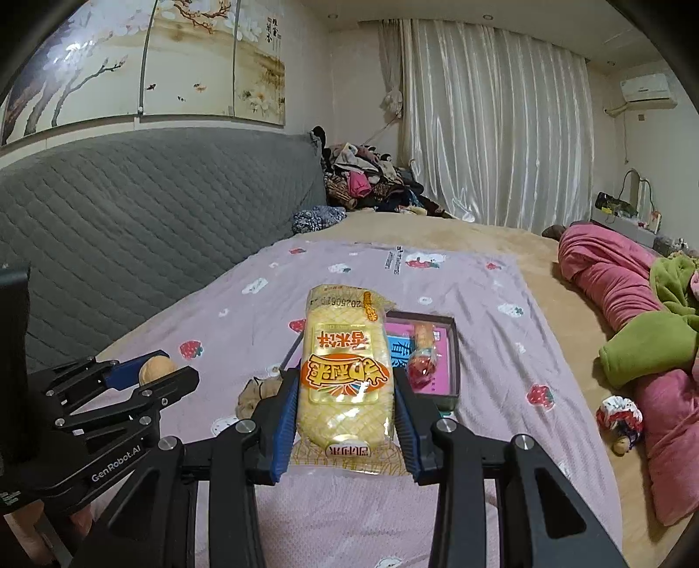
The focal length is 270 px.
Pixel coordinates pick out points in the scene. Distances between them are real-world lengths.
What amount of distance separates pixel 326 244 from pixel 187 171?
619mm

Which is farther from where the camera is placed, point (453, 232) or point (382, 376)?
point (453, 232)

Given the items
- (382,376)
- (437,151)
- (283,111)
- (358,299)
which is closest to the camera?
(382,376)

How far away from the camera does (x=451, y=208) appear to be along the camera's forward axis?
88.56 inches

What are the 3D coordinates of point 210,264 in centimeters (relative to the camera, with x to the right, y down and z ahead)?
(-49.0, -14.8, 87.1)

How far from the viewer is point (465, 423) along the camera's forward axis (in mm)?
344

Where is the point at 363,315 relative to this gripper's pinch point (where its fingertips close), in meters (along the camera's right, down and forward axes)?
(0.007, -0.032, 0.000)

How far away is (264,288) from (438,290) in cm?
48.8

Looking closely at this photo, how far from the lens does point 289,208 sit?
4.480 feet

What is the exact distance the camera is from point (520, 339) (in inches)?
19.68

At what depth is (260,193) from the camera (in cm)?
112.9

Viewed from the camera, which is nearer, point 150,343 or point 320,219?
point 150,343

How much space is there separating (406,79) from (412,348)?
2.72 m

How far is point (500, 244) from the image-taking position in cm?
113.5

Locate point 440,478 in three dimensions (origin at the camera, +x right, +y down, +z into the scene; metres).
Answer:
(0.027, 0.050, 0.063)

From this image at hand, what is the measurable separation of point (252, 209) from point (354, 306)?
1.12 meters

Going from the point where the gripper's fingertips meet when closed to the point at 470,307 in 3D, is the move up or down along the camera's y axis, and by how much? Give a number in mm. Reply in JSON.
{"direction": "up", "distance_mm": 31}

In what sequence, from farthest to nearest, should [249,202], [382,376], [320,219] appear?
1. [320,219]
2. [249,202]
3. [382,376]

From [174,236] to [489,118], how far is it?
107.84 inches

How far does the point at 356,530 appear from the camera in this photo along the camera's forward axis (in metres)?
0.22

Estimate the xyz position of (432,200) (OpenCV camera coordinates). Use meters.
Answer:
(0.816, -0.996, 2.325)

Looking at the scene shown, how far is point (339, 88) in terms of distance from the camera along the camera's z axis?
2.16 meters

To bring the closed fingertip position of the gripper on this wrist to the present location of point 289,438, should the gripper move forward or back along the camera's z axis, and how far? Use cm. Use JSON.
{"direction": "back", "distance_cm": 4.4}

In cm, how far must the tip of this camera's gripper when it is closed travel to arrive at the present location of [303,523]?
23.8

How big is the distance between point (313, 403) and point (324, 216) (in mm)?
1426

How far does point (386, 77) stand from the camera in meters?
2.00

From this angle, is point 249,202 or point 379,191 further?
point 379,191
